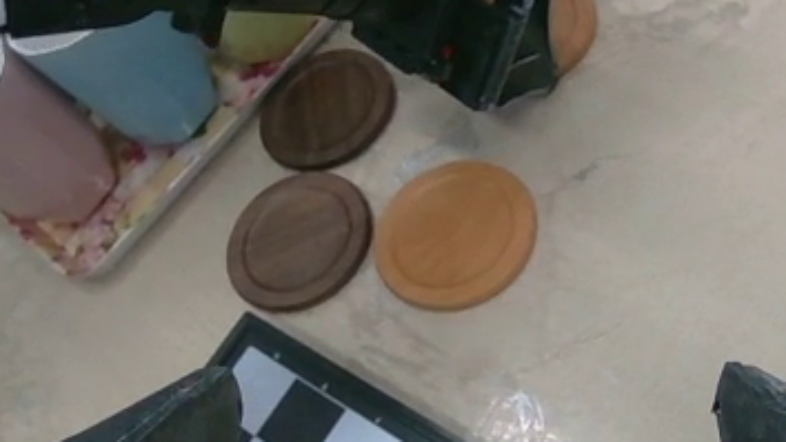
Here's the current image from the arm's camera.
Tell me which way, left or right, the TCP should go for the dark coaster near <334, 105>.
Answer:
left
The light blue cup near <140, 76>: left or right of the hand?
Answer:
left
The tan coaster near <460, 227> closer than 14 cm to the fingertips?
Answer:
no
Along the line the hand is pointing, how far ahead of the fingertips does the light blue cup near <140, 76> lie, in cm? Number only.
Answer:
33.0
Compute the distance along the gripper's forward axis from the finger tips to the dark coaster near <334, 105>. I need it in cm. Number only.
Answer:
34.7
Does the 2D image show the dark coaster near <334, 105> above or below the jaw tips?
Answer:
above
